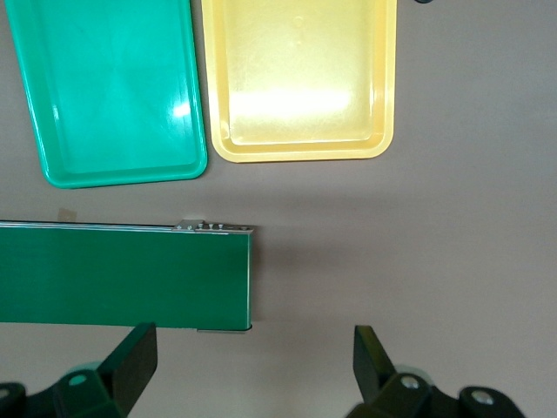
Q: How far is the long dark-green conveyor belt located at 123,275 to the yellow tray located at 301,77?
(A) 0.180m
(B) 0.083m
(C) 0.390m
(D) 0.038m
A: (C)
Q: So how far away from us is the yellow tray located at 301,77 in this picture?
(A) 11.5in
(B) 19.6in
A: (B)
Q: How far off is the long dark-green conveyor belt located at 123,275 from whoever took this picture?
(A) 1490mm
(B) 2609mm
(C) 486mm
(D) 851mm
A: (C)
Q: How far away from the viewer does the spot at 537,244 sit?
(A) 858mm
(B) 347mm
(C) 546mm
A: (C)
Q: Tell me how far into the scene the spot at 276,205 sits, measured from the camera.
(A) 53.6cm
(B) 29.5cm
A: (A)
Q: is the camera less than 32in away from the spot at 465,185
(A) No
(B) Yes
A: (B)
